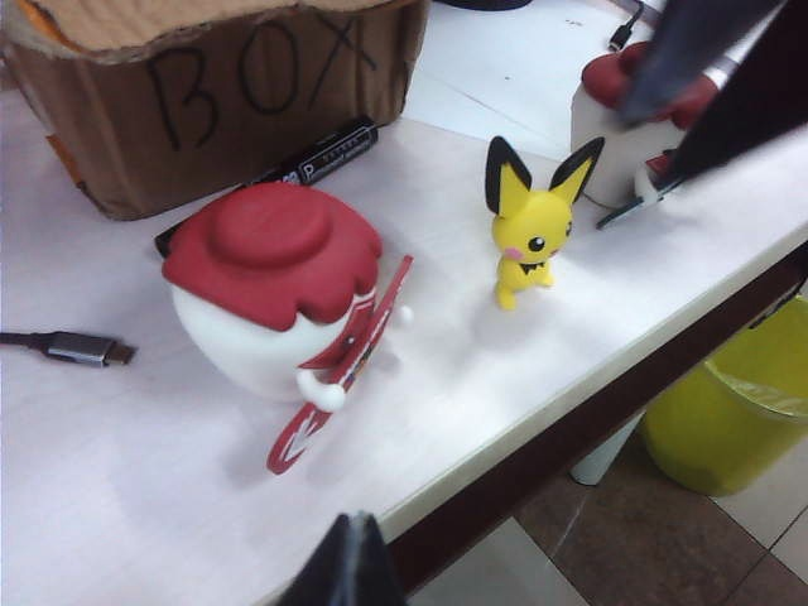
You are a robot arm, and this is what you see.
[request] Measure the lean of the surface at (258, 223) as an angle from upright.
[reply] Approximately 84°
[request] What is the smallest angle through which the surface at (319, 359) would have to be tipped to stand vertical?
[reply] Approximately 4°
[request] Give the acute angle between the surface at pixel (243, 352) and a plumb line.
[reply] Approximately 6°
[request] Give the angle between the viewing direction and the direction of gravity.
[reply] Approximately 44°
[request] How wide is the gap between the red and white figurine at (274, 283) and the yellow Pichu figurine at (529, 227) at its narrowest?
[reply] Approximately 5.1 centimetres
